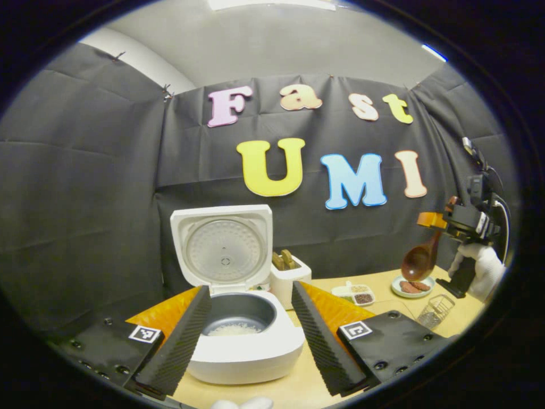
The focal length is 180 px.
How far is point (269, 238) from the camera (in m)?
0.47
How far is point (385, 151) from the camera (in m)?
0.78
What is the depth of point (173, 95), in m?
1.11
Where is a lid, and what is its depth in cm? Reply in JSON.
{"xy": [223, 233], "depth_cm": 45.9}
